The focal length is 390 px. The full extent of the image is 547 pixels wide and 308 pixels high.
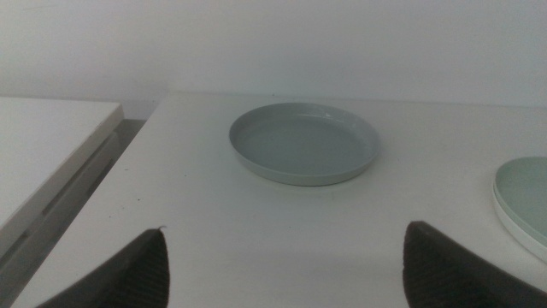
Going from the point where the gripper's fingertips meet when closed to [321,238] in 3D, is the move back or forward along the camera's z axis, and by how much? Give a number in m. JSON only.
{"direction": "forward", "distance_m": 0.226}

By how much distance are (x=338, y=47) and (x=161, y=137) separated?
286 millimetres

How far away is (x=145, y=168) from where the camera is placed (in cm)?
42.9

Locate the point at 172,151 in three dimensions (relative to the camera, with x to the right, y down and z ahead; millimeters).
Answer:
(-127, -6, 465)

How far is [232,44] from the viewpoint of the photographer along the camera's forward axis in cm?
57.8

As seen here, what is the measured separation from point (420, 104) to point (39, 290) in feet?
1.767

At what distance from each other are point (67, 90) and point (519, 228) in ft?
2.115

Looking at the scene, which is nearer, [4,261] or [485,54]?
[4,261]

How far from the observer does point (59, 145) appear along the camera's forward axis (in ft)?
1.518

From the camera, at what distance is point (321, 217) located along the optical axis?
369 millimetres

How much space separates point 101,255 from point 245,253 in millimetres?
119

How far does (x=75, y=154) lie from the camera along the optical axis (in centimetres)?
45.2

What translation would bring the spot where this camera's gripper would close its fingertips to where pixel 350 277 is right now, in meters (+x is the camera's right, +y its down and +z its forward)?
(0.054, 0.068, 0.190)

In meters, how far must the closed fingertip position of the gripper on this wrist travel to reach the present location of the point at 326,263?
0.213

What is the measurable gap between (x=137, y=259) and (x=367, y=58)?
1.778ft

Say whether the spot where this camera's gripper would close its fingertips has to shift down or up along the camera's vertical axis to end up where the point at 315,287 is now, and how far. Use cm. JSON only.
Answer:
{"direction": "down", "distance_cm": 7.2}

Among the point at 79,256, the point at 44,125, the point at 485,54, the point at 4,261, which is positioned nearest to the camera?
the point at 79,256

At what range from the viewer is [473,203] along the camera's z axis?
1.293 ft

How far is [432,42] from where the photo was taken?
22.20 inches

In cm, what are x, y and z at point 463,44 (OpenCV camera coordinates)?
(27.0, -16.1, 56.4)

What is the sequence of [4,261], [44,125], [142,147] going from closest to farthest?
[4,261]
[142,147]
[44,125]

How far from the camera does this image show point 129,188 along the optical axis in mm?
399

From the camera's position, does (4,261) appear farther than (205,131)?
No

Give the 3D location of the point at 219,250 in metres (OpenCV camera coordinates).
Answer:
(-0.050, 0.080, 0.329)

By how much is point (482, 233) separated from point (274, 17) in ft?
1.266

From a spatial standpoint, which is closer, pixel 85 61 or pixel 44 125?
pixel 44 125

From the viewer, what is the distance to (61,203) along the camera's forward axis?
437mm
